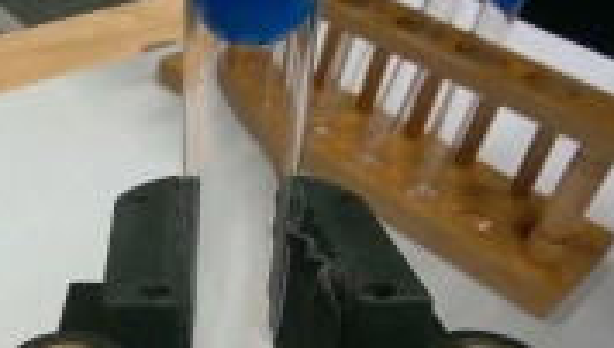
* **the blue-capped tube near (x=232, y=232) distance from viewpoint (centimetres):** 7.7
* **depth of the point at (x=36, y=301) (centimetres):** 27.3
* **the point at (x=139, y=294) depth from viewpoint (centimetres):** 7.6
